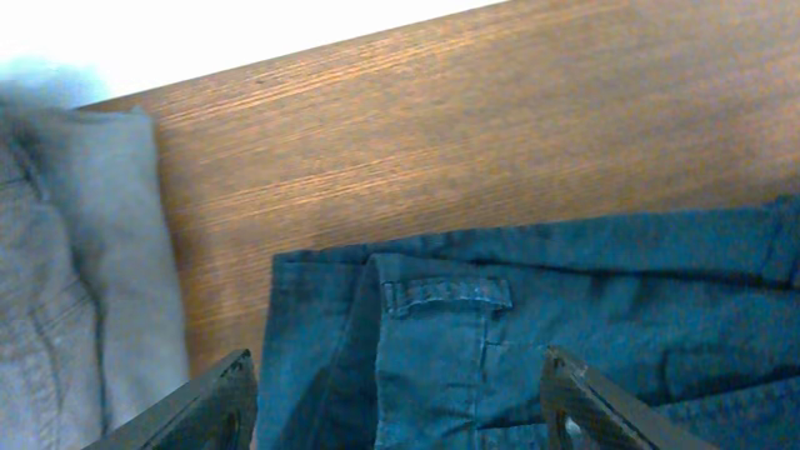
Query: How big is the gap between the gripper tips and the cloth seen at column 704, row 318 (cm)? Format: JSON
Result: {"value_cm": 17.0}
